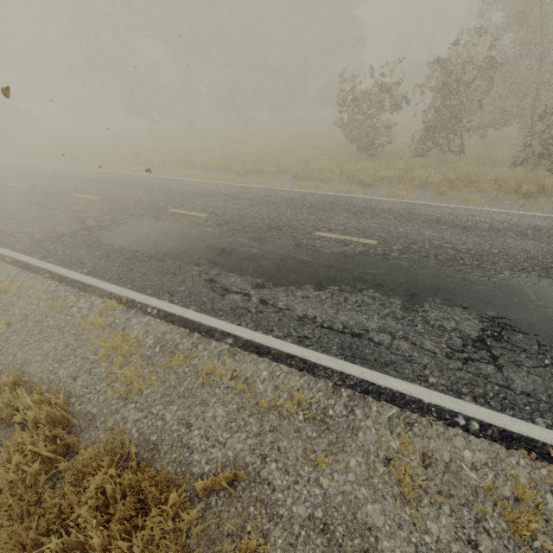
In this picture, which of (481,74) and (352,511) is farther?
(481,74)

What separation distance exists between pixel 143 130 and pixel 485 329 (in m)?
34.9

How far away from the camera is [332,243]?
657 centimetres

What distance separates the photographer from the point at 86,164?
17.3 meters

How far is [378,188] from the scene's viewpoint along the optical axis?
35.4 feet

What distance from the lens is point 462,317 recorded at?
4383mm

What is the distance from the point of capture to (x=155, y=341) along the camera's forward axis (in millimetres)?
4547

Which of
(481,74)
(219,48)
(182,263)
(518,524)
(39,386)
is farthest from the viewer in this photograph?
(219,48)

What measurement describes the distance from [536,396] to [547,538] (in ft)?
4.73

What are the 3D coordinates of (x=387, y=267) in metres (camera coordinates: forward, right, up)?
(5.61, 2.25, 0.18)

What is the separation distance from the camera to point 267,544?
2.47 metres

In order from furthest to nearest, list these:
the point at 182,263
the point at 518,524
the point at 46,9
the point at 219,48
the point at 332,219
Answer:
1. the point at 46,9
2. the point at 219,48
3. the point at 332,219
4. the point at 182,263
5. the point at 518,524

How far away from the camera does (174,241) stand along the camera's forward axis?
23.2 feet

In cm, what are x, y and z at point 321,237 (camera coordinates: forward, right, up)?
(685, 112, 97)

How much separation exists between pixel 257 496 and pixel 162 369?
7.12ft

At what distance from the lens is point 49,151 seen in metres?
19.5

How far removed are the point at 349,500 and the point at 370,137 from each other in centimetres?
1425

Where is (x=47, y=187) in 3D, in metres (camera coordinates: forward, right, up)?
(11.90, -9.87, 3.81)

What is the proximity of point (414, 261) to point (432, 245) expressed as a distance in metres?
0.91

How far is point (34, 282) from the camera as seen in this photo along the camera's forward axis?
6008 mm

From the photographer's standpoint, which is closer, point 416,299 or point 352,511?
point 352,511

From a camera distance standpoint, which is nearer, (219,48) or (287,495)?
(287,495)
